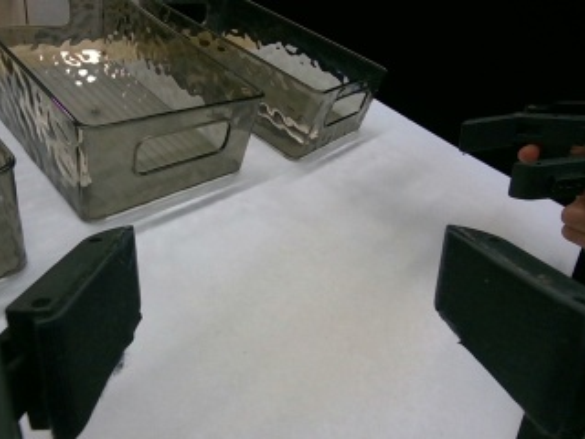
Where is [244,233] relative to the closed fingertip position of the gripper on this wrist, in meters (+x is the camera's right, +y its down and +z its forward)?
(-0.037, 0.003, 0.190)

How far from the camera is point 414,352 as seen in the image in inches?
10.74

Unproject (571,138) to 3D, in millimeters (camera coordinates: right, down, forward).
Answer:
(202, -59, 305)

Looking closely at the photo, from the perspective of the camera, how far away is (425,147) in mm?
532

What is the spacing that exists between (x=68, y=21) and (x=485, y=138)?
42.4 centimetres

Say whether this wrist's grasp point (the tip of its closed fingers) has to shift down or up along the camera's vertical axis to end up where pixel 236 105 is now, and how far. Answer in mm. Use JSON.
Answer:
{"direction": "up", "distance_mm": 92}

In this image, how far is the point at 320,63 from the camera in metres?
0.507

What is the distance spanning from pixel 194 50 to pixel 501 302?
347mm

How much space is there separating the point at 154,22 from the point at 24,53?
14.1 cm

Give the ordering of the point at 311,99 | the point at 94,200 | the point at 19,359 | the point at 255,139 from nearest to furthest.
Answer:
the point at 19,359 < the point at 94,200 < the point at 311,99 < the point at 255,139

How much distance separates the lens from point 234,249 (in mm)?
288

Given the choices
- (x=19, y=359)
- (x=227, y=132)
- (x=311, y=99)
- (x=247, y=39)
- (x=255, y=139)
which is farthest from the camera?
(x=247, y=39)

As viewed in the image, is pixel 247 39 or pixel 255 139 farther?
pixel 247 39

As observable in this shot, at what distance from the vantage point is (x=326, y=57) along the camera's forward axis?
50.1 centimetres

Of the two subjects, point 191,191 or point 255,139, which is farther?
point 255,139

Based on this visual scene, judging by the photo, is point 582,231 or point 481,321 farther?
point 582,231

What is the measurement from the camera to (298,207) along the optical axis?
1.147 ft

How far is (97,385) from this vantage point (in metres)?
0.077

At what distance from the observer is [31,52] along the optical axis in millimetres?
387

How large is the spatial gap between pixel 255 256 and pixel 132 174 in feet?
0.339

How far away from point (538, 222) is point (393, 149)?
18.2 centimetres

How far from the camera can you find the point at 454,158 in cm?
53.6

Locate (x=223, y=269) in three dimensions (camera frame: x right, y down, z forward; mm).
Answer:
(-48, 35, 271)

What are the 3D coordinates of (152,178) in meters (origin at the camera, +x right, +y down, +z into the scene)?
(-0.100, -0.029, 0.276)

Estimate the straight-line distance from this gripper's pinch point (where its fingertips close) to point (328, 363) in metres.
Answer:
0.154

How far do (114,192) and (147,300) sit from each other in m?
0.078

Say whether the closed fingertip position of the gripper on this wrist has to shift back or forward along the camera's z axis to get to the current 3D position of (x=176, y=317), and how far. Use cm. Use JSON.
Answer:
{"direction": "forward", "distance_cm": 11.7}
